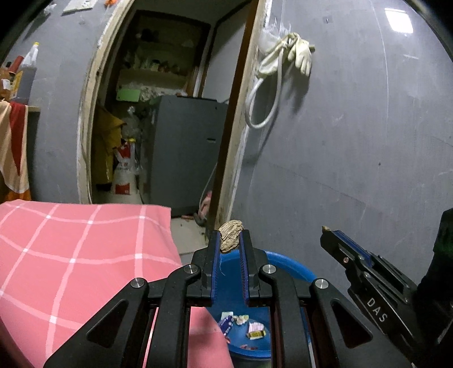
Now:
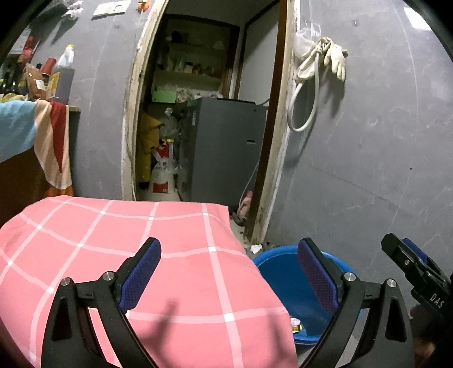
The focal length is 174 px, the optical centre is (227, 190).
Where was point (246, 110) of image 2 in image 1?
[207, 108]
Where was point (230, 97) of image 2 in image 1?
[194, 95]
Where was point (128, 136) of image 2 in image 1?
[83, 135]
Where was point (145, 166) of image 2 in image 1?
[108, 167]
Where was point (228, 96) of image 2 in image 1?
[192, 94]
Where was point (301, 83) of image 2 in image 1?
[261, 78]
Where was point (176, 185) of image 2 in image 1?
[138, 186]
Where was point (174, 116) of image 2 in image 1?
[136, 115]
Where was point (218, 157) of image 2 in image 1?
[177, 156]
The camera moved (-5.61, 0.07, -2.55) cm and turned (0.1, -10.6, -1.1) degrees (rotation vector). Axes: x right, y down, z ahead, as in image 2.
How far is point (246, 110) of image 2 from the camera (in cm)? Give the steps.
Match in image 1: (207, 108)
Lens distortion: too large to triangulate
Depth by eye ~ 109.7 cm
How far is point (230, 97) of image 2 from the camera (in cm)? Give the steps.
Match in image 1: (194, 95)
Lens distortion: too large to triangulate
Depth by eye ~ 176.4 cm
